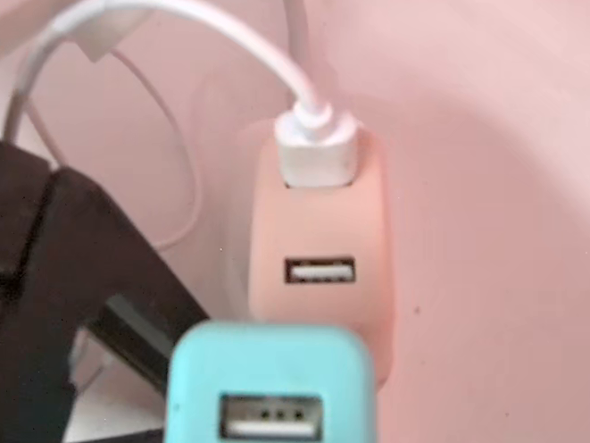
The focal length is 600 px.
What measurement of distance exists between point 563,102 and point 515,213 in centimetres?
4.1

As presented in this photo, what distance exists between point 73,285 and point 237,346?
3.6 cm

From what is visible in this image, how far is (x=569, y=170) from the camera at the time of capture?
7.28 inches

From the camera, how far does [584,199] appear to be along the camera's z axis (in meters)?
0.180

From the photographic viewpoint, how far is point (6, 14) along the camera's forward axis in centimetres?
10.7

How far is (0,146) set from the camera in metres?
0.094

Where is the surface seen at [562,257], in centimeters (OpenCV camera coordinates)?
(7.6, 0.9, 17.4)

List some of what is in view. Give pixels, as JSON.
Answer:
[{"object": "pink charger", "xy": [319, 254]}, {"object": "white USB plug", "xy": [317, 153]}]

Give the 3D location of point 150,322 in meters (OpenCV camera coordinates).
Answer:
(-0.027, 0.018, 0.113)

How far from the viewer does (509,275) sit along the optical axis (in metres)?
0.174

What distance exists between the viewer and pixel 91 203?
10.2 centimetres

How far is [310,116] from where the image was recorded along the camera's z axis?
9.4 cm

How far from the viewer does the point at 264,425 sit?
2.98 inches
